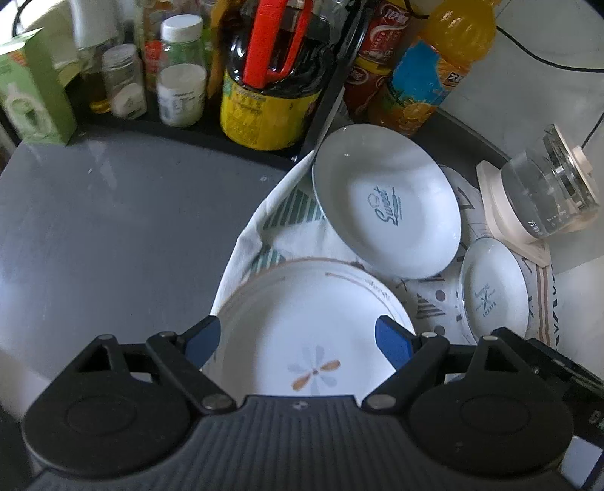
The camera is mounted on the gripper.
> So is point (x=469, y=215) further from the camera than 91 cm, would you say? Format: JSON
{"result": false}
